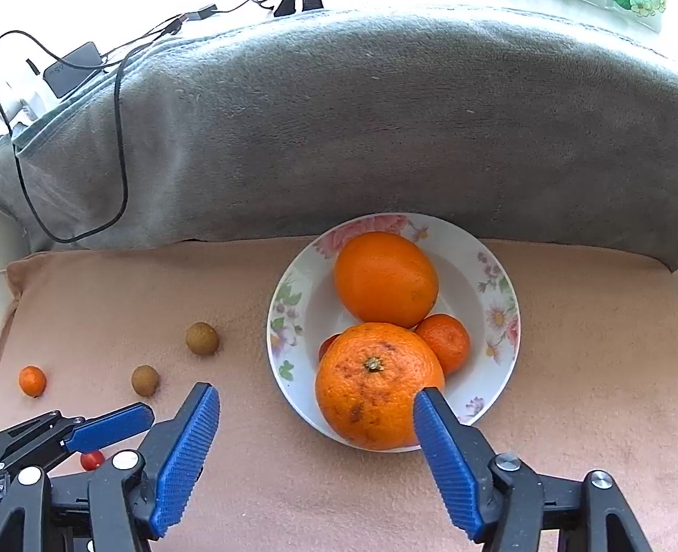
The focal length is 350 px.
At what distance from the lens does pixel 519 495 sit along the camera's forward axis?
0.058m

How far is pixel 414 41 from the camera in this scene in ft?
0.474

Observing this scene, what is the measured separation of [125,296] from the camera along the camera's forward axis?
0.325 metres

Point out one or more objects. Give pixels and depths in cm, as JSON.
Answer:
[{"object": "large speckled orange", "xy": [376, 384], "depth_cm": 16.7}, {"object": "plate", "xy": [505, 306], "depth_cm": 22.4}, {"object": "mandarin", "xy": [444, 342], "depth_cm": 21.0}, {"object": "pink mat", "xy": [311, 539], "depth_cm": 18.8}]

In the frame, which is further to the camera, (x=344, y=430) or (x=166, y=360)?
(x=166, y=360)

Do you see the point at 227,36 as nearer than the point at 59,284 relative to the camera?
Yes

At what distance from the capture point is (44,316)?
1.115ft

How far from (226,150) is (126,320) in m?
0.219

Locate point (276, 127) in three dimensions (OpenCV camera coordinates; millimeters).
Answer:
(-35, -88, 192)

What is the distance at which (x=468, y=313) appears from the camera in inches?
9.52

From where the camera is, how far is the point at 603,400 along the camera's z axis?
0.196 m

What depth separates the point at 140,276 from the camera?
1.098ft

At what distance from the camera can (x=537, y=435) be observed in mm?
198

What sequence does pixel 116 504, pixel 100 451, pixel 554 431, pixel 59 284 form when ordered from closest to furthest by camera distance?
pixel 116 504, pixel 554 431, pixel 100 451, pixel 59 284

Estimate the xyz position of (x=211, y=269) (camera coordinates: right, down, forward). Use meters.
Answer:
(-0.120, -0.007, 0.318)

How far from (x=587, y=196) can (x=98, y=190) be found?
0.402m

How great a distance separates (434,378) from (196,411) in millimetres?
126

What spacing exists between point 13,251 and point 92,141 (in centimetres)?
33.3
